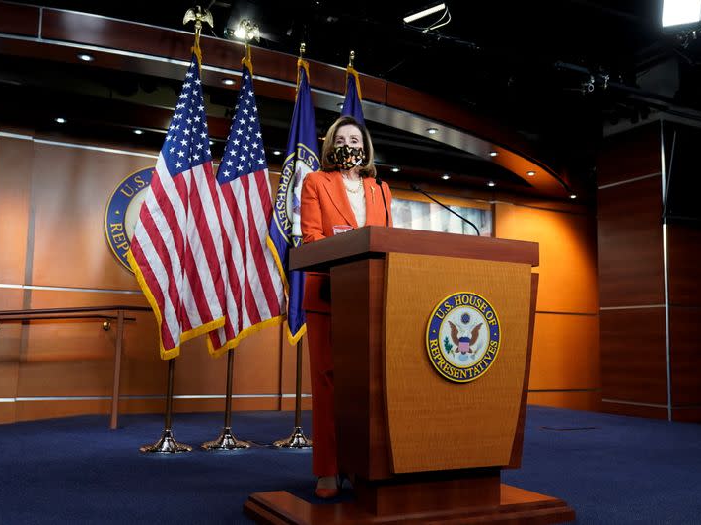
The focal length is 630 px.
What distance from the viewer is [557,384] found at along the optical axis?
8.01 m

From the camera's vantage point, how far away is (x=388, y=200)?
103 inches

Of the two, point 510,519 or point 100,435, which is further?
point 100,435

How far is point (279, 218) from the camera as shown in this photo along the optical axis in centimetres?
419

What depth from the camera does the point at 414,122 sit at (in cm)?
562

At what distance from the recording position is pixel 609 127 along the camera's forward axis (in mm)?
7006

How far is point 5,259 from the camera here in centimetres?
549

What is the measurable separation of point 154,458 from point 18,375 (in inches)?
105

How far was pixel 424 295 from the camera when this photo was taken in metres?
1.85

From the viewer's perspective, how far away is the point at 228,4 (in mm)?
5042

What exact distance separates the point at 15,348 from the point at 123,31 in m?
2.92

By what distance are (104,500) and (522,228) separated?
665cm

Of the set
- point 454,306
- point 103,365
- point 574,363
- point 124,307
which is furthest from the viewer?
point 574,363

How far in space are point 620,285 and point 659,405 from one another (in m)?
1.31

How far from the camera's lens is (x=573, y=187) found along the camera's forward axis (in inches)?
322

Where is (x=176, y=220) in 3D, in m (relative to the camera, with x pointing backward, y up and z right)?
(-3.78, 0.26, -1.04)

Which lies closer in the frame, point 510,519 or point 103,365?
point 510,519

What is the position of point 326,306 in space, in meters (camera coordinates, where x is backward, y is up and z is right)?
(-2.34, -0.16, -0.09)

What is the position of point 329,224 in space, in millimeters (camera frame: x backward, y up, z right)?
(-2420, 148, -80)

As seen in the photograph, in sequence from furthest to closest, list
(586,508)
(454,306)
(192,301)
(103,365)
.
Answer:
(103,365) → (192,301) → (586,508) → (454,306)

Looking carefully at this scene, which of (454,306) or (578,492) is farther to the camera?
(578,492)

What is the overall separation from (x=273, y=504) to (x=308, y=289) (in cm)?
75

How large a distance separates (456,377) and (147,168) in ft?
16.6
